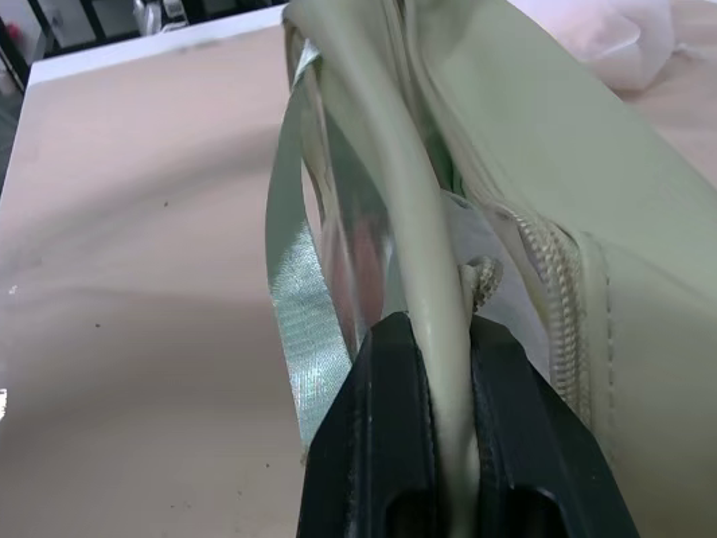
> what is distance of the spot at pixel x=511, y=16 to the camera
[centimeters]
I'd say 16.3 centimeters.
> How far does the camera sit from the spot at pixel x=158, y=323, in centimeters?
Looks like 30.1 centimeters.
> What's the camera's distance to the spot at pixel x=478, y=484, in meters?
Approximately 0.062 meters.
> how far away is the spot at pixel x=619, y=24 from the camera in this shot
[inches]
Its depth is about 16.9 inches.
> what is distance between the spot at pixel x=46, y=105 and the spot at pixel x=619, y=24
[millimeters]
Straight line: 603 millimeters.
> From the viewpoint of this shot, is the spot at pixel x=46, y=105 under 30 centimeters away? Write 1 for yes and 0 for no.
0
